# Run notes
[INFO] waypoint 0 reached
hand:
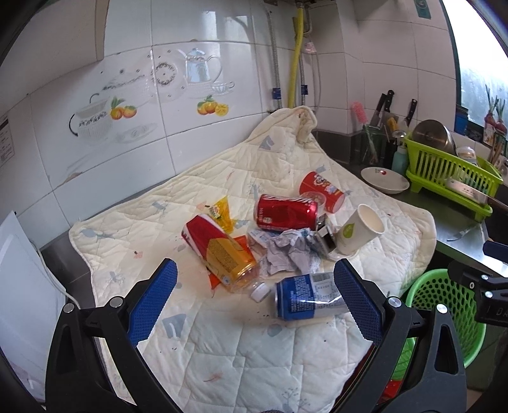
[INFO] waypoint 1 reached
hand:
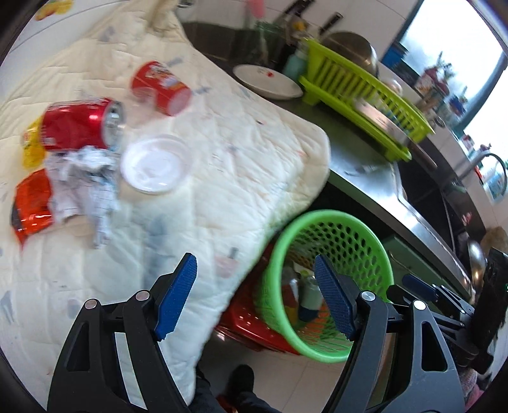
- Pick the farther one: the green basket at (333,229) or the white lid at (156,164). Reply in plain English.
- Looking at the green basket at (333,229) and the white lid at (156,164), the one further back is the green basket.
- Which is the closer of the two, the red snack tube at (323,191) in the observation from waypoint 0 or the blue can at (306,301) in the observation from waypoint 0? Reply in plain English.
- Of the red snack tube at (323,191) in the observation from waypoint 0 and the blue can at (306,301) in the observation from waypoint 0, the lower depth value goes to the blue can.
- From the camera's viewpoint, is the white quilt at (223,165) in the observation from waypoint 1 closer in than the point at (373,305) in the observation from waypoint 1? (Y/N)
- N
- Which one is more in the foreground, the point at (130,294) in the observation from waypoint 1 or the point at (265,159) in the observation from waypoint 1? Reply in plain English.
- Of the point at (130,294) in the observation from waypoint 1 and the point at (265,159) in the observation from waypoint 1, the camera is closer to the point at (130,294) in the observation from waypoint 1.
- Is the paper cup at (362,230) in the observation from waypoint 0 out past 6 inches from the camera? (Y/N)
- Y
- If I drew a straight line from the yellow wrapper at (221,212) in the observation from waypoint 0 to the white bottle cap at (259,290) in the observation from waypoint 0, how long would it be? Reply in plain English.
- Going straight from the yellow wrapper at (221,212) in the observation from waypoint 0 to the white bottle cap at (259,290) in the observation from waypoint 0 covers 8.6 inches.
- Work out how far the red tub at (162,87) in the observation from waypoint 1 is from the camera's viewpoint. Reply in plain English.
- The red tub at (162,87) in the observation from waypoint 1 sits 9.6 inches from the camera.
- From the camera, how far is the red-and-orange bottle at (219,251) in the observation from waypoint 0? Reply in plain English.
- Along the camera's viewing axis, the red-and-orange bottle at (219,251) in the observation from waypoint 0 is 11.7 inches out.
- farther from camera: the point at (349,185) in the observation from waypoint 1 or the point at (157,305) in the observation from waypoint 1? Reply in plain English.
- Of the point at (349,185) in the observation from waypoint 1 and the point at (157,305) in the observation from waypoint 1, the camera is farther from the point at (349,185) in the observation from waypoint 1.
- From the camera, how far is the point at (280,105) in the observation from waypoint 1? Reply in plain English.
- The distance between the lens and the point at (280,105) in the observation from waypoint 1 is 16.8 inches.
